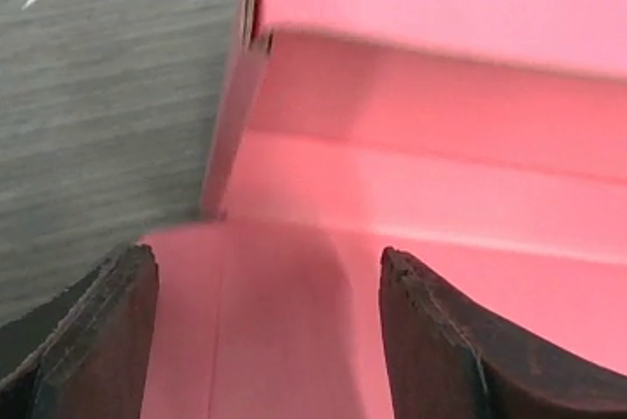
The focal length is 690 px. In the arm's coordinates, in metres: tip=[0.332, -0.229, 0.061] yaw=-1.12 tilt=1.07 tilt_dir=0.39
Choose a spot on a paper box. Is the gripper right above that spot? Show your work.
Paper box: at (547, 130)
Spot straight below the gripper: (258, 272)
Gap right in the image ≈ 0.065 m
Gap up in the image ≈ 0.032 m
Image right, in the arm's axes = (cos(yaw), sin(yaw)) = (cos(-1.12), sin(-1.12)) = (0.436, -0.900)
Image up, in the arm's axes = (-sin(yaw), cos(yaw)) = (0.900, 0.436)
Move = gap right × image right + gap up × image up = 0.065 × (0.436, -0.900) + 0.032 × (0.900, 0.436) = (0.057, -0.045) m
New position = tip + move = (0.332, -0.229) + (0.057, -0.045) = (0.389, -0.274) m
Distance to move = √(0.057² + (-0.045)²) = 0.073 m
Lined up (within 0.02 m)? 0.073 ≥ 0.02, so no
